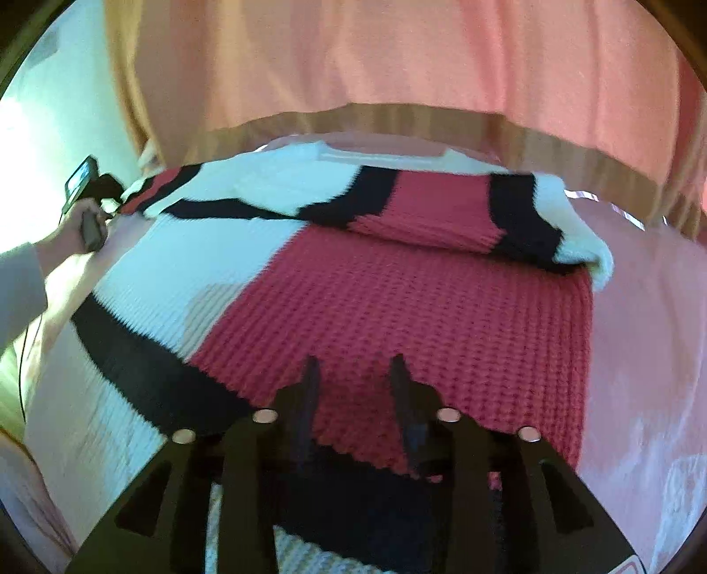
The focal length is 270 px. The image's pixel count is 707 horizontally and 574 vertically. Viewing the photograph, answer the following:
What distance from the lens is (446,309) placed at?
0.15 metres

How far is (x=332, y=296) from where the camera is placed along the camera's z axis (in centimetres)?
17.0

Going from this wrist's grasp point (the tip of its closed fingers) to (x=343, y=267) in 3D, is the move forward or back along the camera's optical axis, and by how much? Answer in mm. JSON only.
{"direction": "forward", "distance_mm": 56}

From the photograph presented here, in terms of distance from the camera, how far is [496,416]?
108 millimetres

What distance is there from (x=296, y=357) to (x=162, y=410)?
9.2 cm

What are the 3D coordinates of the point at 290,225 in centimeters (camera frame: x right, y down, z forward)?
(-5.5, -6.2, 22.7)

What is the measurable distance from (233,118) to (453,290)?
50.1 cm

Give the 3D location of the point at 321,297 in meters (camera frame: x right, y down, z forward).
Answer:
(-0.020, 0.000, 0.170)

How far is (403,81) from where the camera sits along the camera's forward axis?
30.6 centimetres

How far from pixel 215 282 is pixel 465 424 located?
18.9 cm

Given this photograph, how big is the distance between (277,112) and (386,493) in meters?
0.52

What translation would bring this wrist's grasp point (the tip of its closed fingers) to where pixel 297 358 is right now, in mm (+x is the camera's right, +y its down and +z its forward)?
(-31, -3, 14)

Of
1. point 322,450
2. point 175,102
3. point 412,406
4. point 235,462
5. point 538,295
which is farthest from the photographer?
point 175,102

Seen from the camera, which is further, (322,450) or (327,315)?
(327,315)

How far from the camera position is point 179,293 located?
0.19 metres

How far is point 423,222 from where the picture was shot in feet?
0.64

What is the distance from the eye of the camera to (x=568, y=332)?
127 millimetres

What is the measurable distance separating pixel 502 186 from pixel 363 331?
0.697ft

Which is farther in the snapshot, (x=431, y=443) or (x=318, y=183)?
(x=318, y=183)

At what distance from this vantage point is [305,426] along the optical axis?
0.08m

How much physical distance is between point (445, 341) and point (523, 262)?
92 millimetres

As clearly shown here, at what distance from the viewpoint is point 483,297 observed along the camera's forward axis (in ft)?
0.51

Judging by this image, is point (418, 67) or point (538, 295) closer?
point (538, 295)

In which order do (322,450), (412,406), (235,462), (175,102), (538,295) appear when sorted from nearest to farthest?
(235,462)
(412,406)
(322,450)
(538,295)
(175,102)

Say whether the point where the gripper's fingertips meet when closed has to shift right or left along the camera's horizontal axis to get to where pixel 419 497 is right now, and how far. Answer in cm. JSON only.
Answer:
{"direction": "right", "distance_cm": 2.7}

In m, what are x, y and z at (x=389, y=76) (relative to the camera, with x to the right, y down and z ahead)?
(0.054, -0.327, 0.304)

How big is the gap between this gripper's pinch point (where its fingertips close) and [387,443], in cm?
3.8
